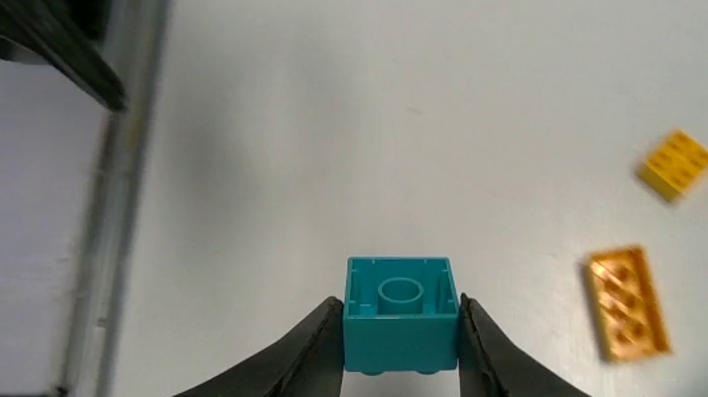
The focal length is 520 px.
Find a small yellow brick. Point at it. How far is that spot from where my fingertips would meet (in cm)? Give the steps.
Where the fingertips would meet: pixel (402, 310), depth ≈ 14.9 cm
Small yellow brick: pixel (672, 168), depth ≈ 30.9 cm
Forward = object depth − fingertip depth = 30.9 − 14.9 = 16.0 cm
Right of the fingertips ≈ 15.5 cm
Down from the fingertips ≈ -6.7 cm
Total distance = √(forward² + right² + down²) = √(16.0² + 15.5² + (-6.7)²) = 23.3 cm
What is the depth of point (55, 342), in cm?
36.1
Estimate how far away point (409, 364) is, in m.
0.146
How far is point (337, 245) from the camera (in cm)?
34.9
